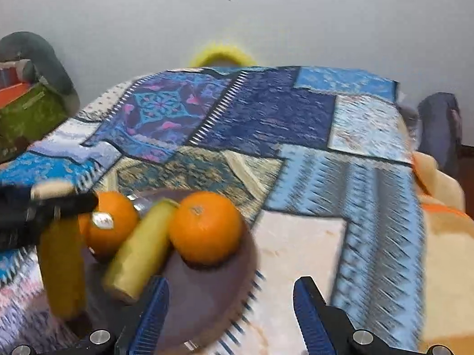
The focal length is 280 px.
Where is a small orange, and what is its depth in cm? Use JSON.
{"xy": [205, 229], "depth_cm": 22.3}
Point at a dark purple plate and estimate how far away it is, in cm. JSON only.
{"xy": [205, 298], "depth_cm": 22.3}
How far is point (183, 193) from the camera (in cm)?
30.2
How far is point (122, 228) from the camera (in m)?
0.24
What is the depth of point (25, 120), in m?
1.13
